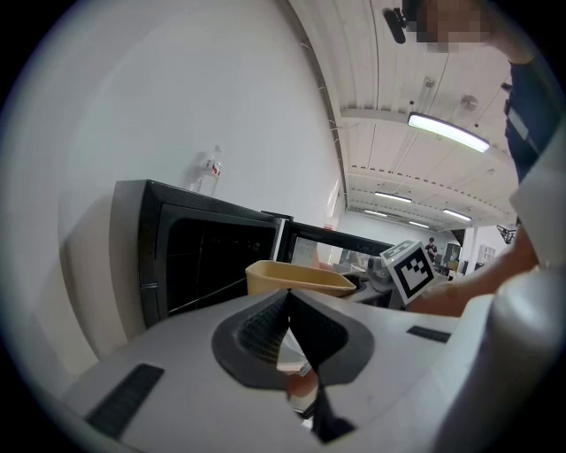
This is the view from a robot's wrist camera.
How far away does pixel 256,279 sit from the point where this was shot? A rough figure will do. Around 18 cm
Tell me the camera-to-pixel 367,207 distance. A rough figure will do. Around 411 cm
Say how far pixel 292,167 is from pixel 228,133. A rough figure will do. Around 69 cm
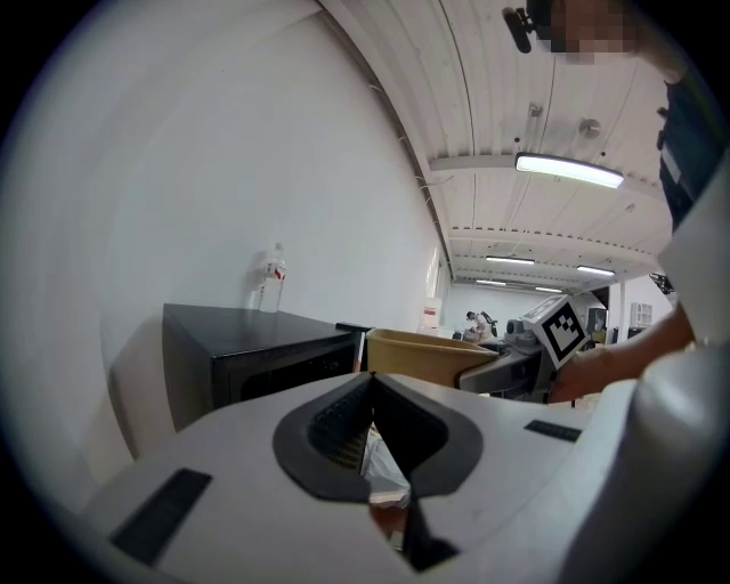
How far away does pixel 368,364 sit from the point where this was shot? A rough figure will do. Around 19 cm
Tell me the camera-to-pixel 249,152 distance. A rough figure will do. Around 40 cm
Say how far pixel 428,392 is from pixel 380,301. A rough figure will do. Around 126 cm
